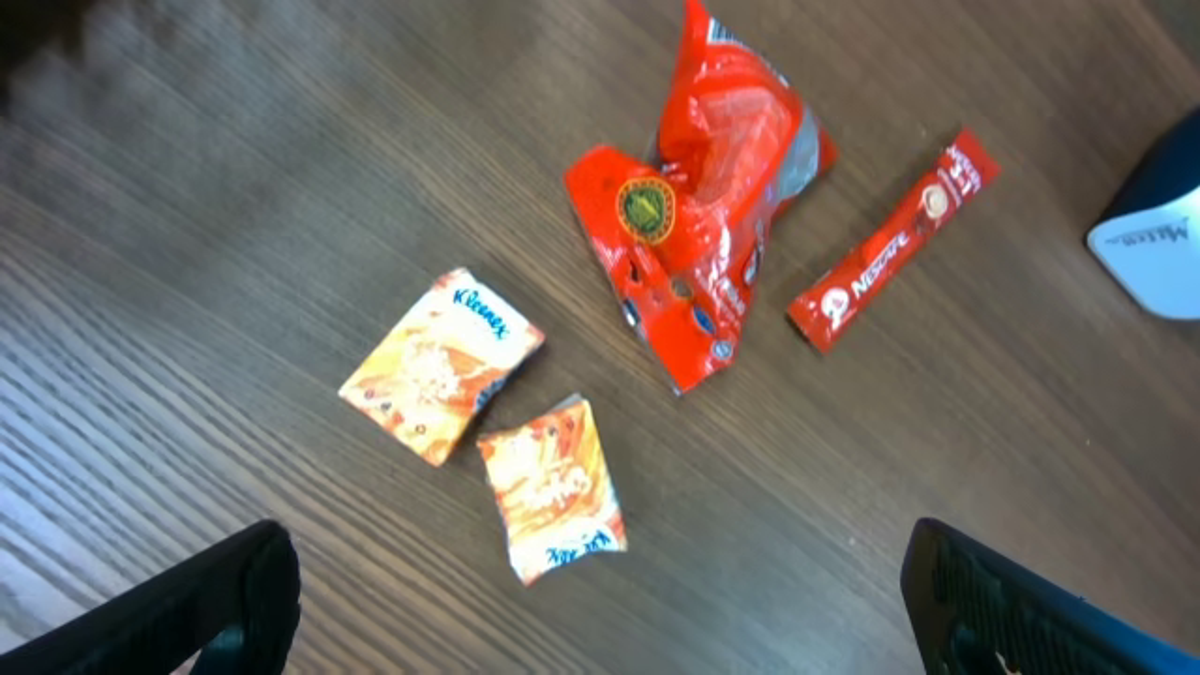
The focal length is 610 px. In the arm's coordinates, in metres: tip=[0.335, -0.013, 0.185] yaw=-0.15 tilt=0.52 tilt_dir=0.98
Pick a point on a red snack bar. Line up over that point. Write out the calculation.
Red snack bar: pixel (831, 302)
Spot straight below the gripper: (499, 413)
Gap right in the image ≈ 0.168 m
Gap up in the image ≈ 0.055 m
Image right, in the arm's axes = (cos(yaw), sin(yaw)) = (cos(-0.15), sin(-0.15)) = (0.989, -0.149)
Image up, in the arm's axes = (-sin(yaw), cos(yaw)) = (0.149, 0.989)
Move = gap right * image right + gap up * image up = 0.168 * (0.989, -0.149) + 0.055 * (0.149, 0.989) = (0.174, 0.029) m
Goal = tip + move = (0.335, -0.013) + (0.174, 0.029) = (0.509, 0.016) m
Length of the move = sqrt(0.174^2 + 0.029^2) = 0.176 m
Lined up before moving (within 0.02 m)? 0.176 >= 0.02, so no
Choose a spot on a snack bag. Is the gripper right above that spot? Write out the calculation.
Snack bag: pixel (677, 212)
Spot straight below the gripper: (499, 413)
Gap right in the image ≈ 0.065 m
Gap up in the image ≈ 0.085 m
Image right, in the arm's axes = (cos(yaw), sin(yaw)) = (cos(-0.15), sin(-0.15)) = (0.989, -0.149)
Image up, in the arm's axes = (-sin(yaw), cos(yaw)) = (0.149, 0.989)
Move = gap right * image right + gap up * image up = 0.065 * (0.989, -0.149) + 0.085 * (0.149, 0.989) = (0.077, 0.074) m
Goal = tip + move = (0.335, -0.013) + (0.077, 0.074) = (0.412, 0.061) m
Length of the move = sqrt(0.077^2 + 0.074^2) = 0.107 m
Lined up (within 0.02 m)? 0.107 >= 0.02, so no
